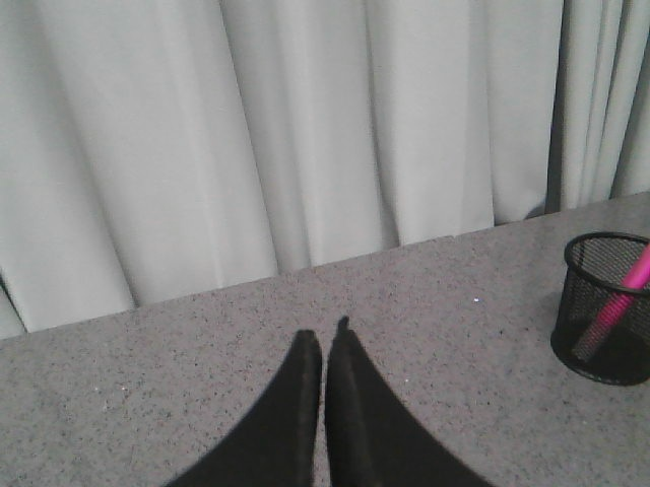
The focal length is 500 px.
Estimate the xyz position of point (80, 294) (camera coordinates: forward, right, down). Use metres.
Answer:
(0.512, -0.248, 0.073)

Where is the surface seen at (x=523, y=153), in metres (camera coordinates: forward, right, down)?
(0.646, 0.254, -0.089)

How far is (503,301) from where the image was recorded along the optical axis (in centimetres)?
50.5

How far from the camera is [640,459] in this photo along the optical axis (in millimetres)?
347

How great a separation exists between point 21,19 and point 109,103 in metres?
0.094

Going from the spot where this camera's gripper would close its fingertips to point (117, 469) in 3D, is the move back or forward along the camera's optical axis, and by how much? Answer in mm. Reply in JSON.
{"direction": "forward", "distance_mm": 254}

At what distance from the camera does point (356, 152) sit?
1.798 feet

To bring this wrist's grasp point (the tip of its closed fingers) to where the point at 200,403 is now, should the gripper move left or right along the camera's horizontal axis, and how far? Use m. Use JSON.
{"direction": "left", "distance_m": 0.104}

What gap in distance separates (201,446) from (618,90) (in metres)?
0.627

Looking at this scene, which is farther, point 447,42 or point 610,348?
point 447,42

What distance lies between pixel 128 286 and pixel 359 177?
0.280m

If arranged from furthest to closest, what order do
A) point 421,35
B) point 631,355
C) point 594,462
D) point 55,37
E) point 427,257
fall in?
point 427,257
point 421,35
point 55,37
point 631,355
point 594,462

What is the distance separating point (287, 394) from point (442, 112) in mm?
497

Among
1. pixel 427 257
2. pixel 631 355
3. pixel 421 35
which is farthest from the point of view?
pixel 427 257

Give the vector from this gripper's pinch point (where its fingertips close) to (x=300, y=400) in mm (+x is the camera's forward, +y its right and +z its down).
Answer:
(-36, -4, -5)

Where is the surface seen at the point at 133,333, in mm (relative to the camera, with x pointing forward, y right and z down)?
(501, -191, 110)

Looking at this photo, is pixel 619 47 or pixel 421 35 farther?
pixel 619 47

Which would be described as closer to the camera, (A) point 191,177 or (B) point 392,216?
(A) point 191,177

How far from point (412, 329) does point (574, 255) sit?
0.512 ft

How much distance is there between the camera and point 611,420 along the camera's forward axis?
0.375m

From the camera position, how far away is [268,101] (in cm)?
50.6

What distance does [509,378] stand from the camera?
418mm

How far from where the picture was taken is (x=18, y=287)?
48.7 centimetres

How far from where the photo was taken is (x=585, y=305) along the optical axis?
1.297 ft

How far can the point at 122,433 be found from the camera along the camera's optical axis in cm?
39.8

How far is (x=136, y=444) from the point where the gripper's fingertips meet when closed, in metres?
0.336

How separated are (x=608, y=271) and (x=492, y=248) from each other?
17.3 cm
